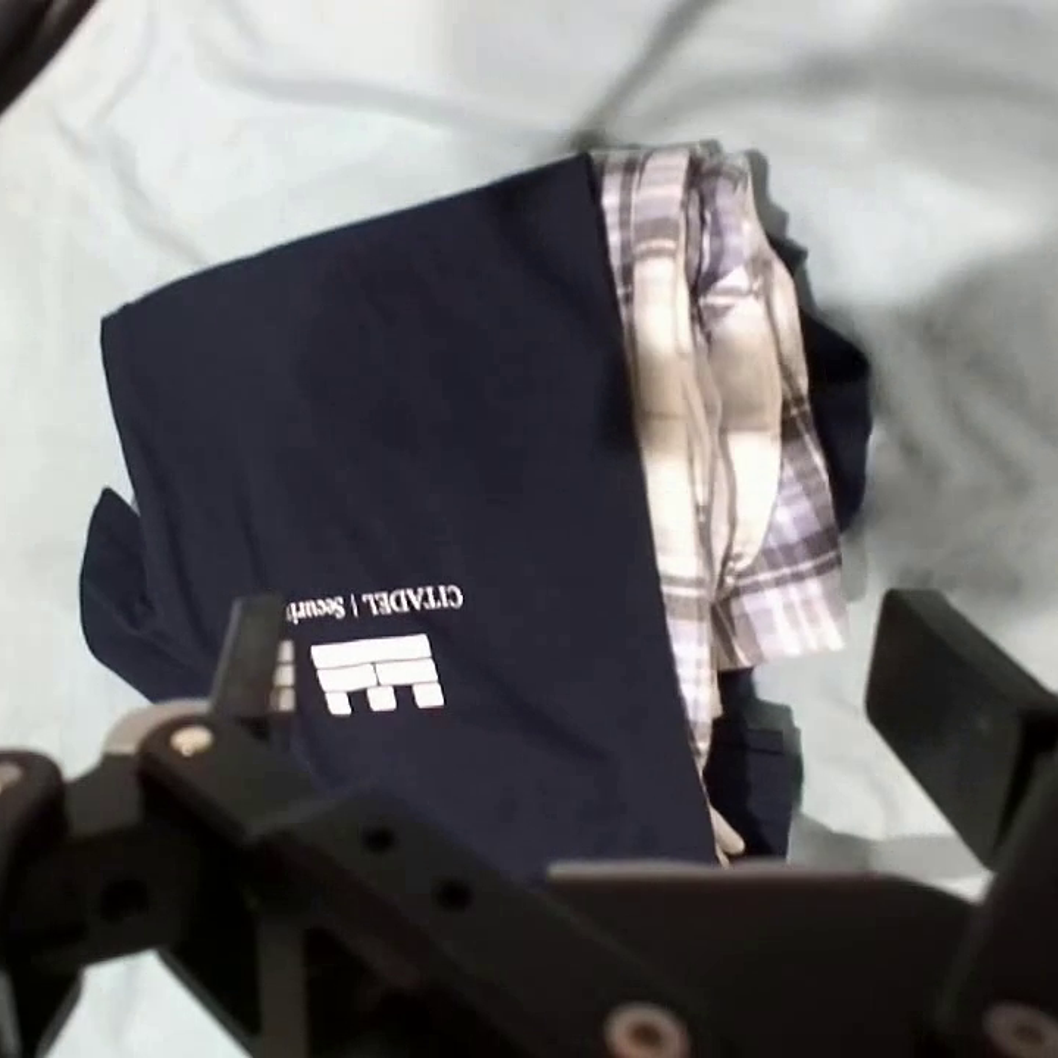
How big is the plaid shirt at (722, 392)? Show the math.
Physical size ≈ 17.7 cm
Endpoints: (683, 145), (766, 660)
Size in the image = √((766 − 683)² + (660 − 145)²) = 522 px
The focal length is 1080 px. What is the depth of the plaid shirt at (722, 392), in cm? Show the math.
Distance from the camera = focal length × physical size / size in the image = 1080 × 17.7 / 522 = 36.6 cm
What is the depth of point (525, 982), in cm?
7.4
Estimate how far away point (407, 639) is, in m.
0.39
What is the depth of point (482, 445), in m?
0.37
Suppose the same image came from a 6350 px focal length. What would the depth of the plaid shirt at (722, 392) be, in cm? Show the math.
Distance from the camera = focal length × physical size / size in the image = 6350 × 17.7 / 522 = 215.3 cm
